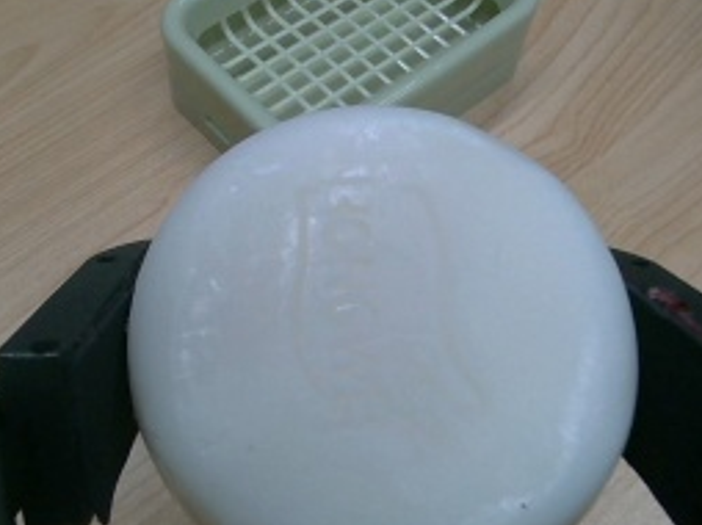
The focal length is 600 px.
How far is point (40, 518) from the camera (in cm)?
7.0
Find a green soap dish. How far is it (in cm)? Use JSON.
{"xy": [374, 12], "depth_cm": 22.5}
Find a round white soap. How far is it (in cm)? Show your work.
Location: (382, 352)
Edges: (131, 342), (634, 342)
Apparent span = 634 - 131 = 503 px
Actual span ≈ 6.1 cm
Depth = focal length × actual span / apparent span = 600 × 6.1 / 503 = 7.3 cm
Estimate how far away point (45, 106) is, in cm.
22.1
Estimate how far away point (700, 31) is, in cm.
24.8
